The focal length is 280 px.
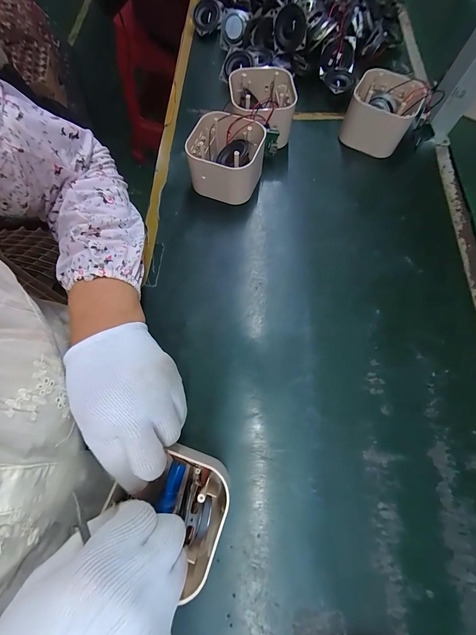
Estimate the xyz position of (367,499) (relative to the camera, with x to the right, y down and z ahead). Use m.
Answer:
(0.122, 0.172, 0.260)

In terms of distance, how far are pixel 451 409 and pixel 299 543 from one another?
203 millimetres

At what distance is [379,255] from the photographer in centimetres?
34.8

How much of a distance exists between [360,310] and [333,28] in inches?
17.28

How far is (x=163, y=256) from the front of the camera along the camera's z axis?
0.353m

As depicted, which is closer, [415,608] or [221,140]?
[415,608]

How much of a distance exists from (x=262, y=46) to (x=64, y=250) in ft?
1.650

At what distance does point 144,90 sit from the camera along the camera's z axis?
1.028m

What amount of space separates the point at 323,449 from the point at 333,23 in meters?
0.583

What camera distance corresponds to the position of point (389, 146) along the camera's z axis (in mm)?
397

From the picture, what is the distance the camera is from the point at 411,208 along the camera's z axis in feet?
1.233

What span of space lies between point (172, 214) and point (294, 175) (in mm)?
188

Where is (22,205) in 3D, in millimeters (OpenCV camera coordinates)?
(-193, -101, 247)

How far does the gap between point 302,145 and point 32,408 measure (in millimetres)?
473

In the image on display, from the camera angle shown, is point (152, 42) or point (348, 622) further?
point (152, 42)

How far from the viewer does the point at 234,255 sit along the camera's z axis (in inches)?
14.03

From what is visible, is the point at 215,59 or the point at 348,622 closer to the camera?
the point at 348,622

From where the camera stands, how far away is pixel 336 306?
323 mm

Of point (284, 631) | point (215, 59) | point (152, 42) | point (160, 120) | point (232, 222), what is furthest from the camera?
point (160, 120)

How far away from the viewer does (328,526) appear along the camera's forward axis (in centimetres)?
25.2

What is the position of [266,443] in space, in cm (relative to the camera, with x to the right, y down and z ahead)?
(2.9, 12.7, 27.8)

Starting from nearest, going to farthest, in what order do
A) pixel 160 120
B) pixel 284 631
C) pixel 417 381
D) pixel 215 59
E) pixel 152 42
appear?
pixel 284 631 < pixel 417 381 < pixel 215 59 < pixel 152 42 < pixel 160 120

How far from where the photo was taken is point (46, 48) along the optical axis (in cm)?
108.3
